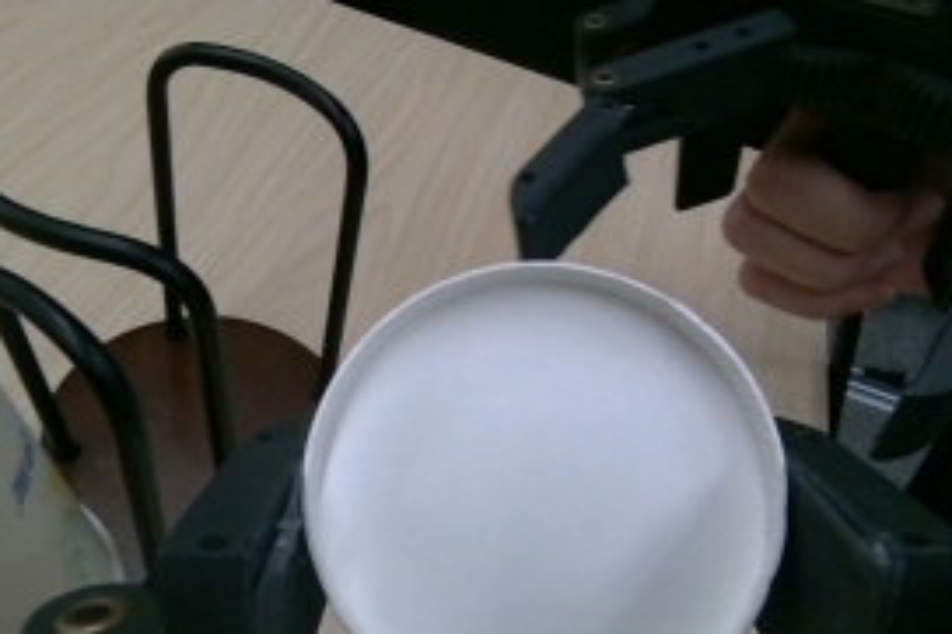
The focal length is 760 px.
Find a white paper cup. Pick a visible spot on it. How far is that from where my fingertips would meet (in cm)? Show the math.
Where the fingertips would meet: at (524, 471), depth: about 11.4 cm
White paper cup: at (544, 464), depth: about 8.5 cm
Forward = object depth - fingertip depth = 8.5 - 11.4 = -2.9 cm
Right of the fingertips: about 0.0 cm
Down from the fingertips: about -0.3 cm
Total distance = sqrt(forward^2 + right^2 + down^2) = sqrt((-2.9)^2 + 0.0^2 + (-0.3)^2) = 2.9 cm
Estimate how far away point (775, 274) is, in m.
0.23
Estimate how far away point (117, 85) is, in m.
0.41
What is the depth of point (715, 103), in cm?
17.6
